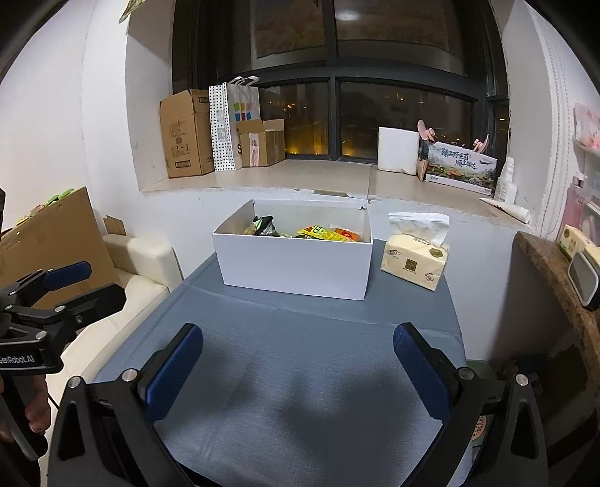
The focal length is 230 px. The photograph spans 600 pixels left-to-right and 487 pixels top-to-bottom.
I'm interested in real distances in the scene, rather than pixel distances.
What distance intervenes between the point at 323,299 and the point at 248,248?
165 mm

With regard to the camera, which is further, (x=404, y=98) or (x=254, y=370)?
(x=404, y=98)

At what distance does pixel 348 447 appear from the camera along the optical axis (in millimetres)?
196

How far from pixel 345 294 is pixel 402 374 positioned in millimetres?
181

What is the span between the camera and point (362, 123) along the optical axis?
909mm

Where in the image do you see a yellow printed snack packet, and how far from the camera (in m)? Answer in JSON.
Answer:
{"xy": [323, 232], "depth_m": 0.449}

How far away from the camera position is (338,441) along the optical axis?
0.21 metres

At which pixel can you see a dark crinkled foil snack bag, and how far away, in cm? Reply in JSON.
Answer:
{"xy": [264, 227], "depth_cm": 49.9}

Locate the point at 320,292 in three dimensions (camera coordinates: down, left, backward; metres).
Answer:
(0.061, -0.045, -0.423)

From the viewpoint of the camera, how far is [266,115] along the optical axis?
102.3 centimetres

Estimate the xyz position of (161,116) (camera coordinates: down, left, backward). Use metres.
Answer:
(-0.652, 0.613, -0.771)

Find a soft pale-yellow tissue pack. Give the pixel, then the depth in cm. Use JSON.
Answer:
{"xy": [414, 262], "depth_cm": 42.0}

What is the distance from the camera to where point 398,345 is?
4.06 inches

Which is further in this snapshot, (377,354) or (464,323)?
(464,323)

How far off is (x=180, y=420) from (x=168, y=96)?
1.23 meters

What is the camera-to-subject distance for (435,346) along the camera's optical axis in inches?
12.01

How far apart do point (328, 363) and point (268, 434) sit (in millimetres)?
134

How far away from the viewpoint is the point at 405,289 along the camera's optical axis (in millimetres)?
430

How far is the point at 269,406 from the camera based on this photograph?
25.0 cm

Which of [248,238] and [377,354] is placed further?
[248,238]
